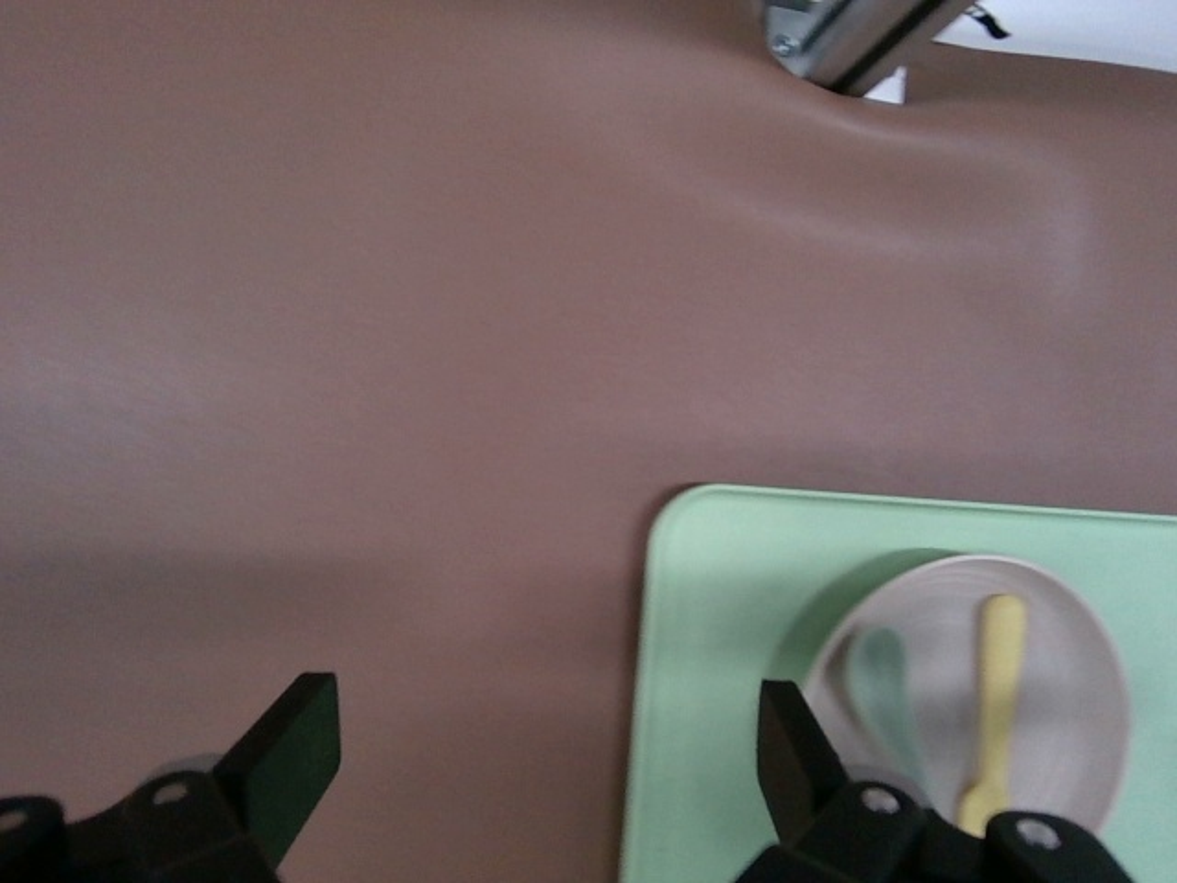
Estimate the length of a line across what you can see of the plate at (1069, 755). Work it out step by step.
True size ~ 13.5 cm
Edges: (960, 792), (979, 556)
Size in pixels = sqrt((979 - 960)**2 + (792 - 556)**2) = 237 px
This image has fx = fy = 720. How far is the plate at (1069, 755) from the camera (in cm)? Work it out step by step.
Depth = focal length * true size / size in pixels = 720 * 13.5 / 237 = 41.0 cm
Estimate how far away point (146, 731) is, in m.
0.33
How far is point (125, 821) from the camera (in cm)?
9.9
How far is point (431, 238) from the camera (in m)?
0.34
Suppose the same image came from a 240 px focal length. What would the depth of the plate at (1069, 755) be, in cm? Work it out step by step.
Depth = focal length * true size / size in pixels = 240 * 13.5 / 237 = 13.7 cm
